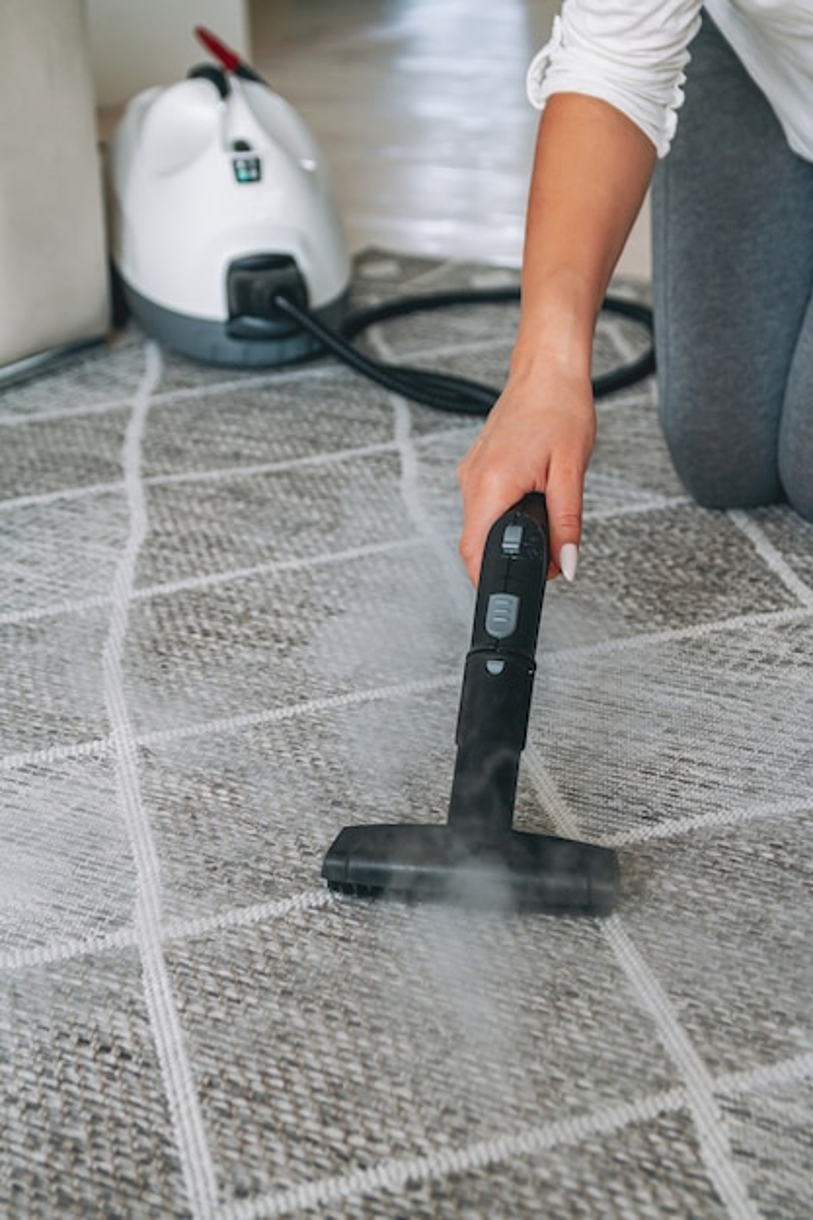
<question>How wide must the gripper open to fit around the white steam cleaner body?</question>
<answer>27 cm</answer>
<question>Which is closer: the black brush head located at <474, 868>, the white steam cleaner body?</question>
<answer>the black brush head</answer>
<question>How far away from the viewer does the steam cleaner handle located at <500, 665> sit?</question>
<answer>164 cm</answer>
<question>Would you say the steam cleaner handle located at <500, 665> is wider than 2.6 cm?</question>
<answer>yes</answer>
